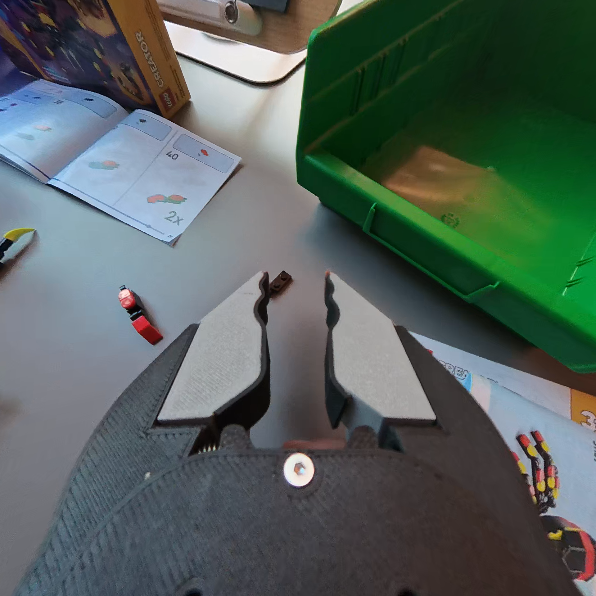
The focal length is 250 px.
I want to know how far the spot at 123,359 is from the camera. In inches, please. 6.2in
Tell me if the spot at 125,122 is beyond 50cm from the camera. no
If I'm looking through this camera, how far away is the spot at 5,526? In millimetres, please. 125mm
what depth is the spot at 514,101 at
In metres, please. 0.264m
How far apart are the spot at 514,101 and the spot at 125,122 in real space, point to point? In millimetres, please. 390mm
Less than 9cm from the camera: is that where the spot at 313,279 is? no
